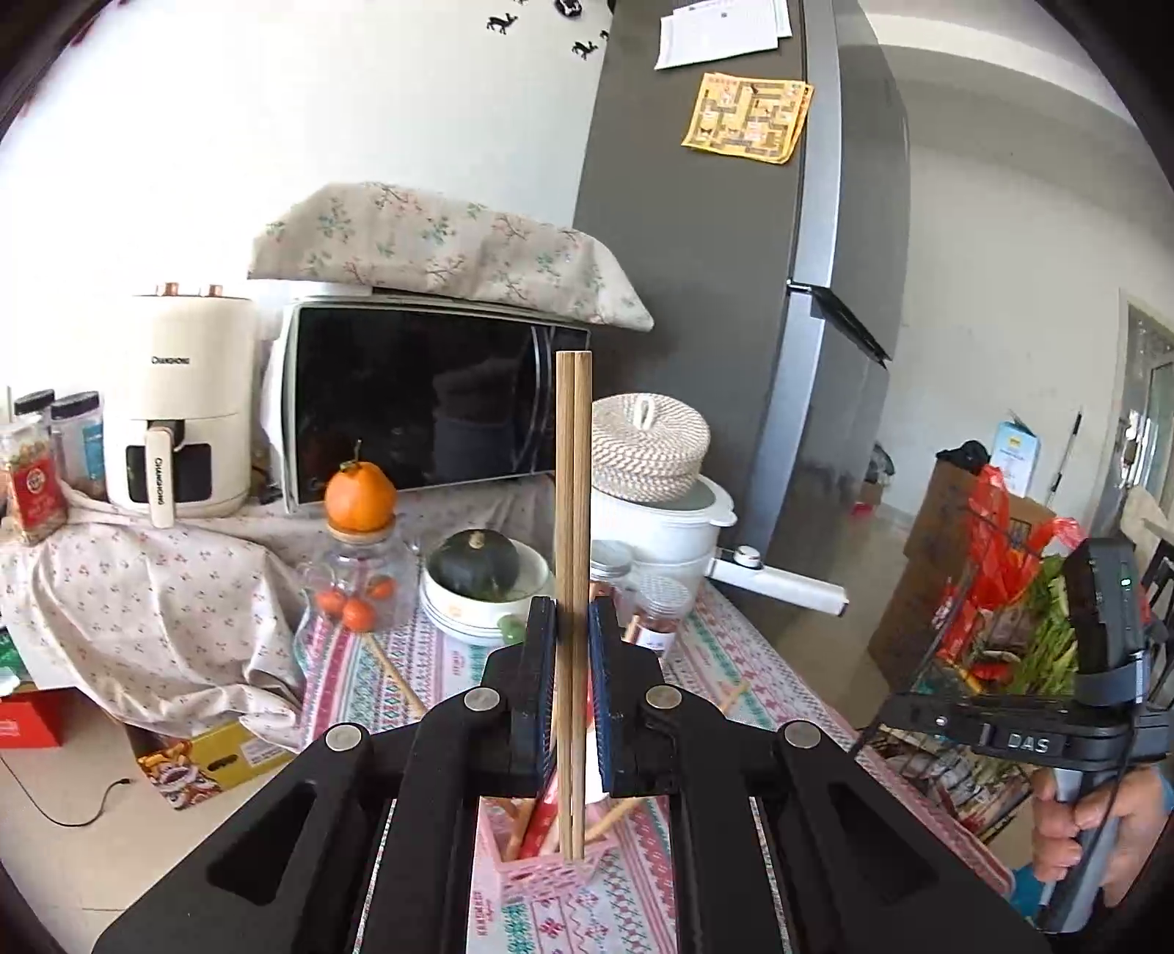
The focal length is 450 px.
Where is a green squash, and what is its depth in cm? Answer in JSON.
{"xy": [475, 564], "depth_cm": 50.6}
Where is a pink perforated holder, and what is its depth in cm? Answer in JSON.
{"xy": [536, 879], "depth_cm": 21.4}
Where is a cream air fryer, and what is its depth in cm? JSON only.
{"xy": [197, 362], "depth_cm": 38.5}
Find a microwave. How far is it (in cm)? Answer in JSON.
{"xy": [442, 385], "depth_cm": 58.0}
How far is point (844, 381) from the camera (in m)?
0.771
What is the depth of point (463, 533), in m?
0.542
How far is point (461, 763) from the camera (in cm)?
6.0
